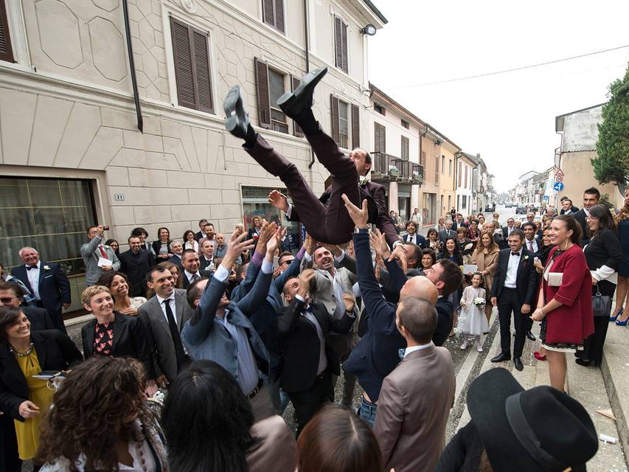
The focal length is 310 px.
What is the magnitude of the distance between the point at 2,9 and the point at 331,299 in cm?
681

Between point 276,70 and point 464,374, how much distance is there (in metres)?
9.67

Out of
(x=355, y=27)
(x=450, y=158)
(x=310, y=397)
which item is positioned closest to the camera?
(x=310, y=397)

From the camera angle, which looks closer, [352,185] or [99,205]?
[352,185]

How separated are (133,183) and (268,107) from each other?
185 inches

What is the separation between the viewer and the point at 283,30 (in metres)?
9.77

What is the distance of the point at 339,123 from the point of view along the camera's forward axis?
12.7 metres

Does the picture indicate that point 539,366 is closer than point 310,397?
No

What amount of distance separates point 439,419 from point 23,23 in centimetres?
766

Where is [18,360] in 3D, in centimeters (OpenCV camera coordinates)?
(-217, 91, 224)

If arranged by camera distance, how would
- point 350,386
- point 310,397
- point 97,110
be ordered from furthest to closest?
point 97,110
point 350,386
point 310,397

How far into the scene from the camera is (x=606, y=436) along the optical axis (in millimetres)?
2456

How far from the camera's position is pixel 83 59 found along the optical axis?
5.64 meters

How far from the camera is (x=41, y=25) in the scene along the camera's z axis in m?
5.11

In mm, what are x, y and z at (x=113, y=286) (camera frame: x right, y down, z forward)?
(-1905, 479, 2903)

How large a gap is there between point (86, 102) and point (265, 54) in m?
5.35

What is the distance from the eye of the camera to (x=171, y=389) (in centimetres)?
126

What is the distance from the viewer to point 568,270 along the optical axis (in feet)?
8.87

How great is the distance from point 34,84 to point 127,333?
5.18 metres

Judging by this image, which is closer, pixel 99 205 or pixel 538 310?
pixel 538 310

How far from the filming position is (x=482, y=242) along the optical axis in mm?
4997

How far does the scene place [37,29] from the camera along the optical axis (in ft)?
16.7

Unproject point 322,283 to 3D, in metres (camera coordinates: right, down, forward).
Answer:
(0.08, 0.47, 3.03)
